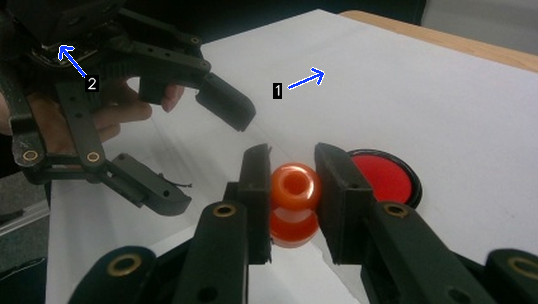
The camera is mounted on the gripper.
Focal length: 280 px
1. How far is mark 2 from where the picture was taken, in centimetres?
About 13.5 centimeters
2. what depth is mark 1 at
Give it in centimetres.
About 36.1 centimeters
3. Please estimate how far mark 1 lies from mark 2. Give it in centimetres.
About 29.0 centimeters
